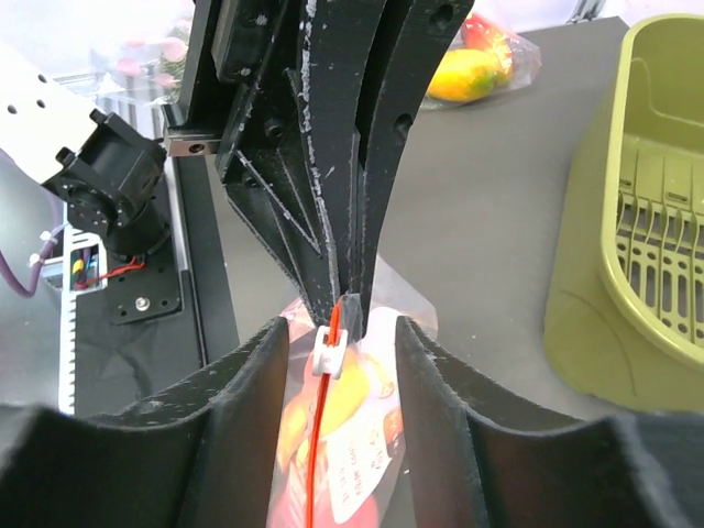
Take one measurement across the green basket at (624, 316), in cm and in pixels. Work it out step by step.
True span ≈ 33.1 cm
Opposite edges: (624, 41), (624, 405)
Span in the image = 405 − 41 = 364 px
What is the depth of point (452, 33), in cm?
12.2
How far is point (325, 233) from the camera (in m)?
0.138
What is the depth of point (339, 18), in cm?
10.2
